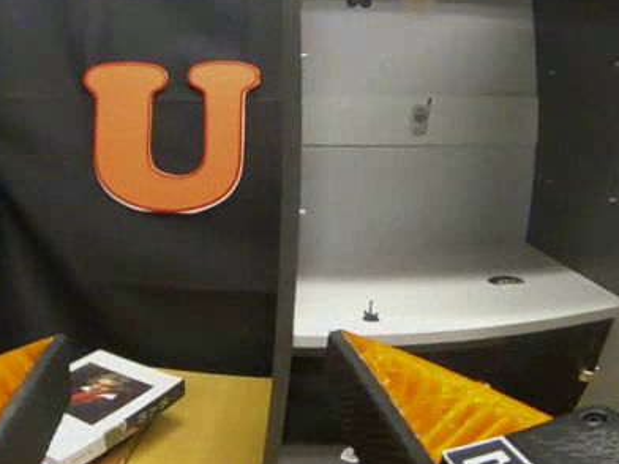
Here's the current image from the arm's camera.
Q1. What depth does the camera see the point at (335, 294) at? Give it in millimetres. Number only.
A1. 529

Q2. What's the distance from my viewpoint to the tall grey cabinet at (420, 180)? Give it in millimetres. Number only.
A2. 662

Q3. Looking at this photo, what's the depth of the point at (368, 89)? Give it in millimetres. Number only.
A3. 624

